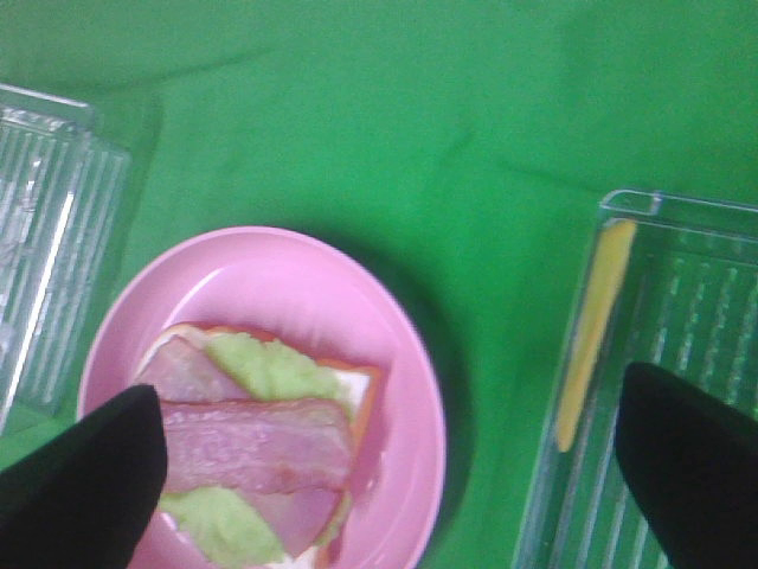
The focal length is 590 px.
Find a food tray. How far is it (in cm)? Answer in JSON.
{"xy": [62, 177], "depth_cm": 38.3}
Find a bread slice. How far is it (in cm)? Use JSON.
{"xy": [359, 379], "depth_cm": 28.9}
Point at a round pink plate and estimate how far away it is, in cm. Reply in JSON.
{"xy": [277, 281], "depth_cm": 32.6}
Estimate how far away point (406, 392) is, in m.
0.299
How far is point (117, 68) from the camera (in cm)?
38.1
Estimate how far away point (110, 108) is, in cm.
37.9
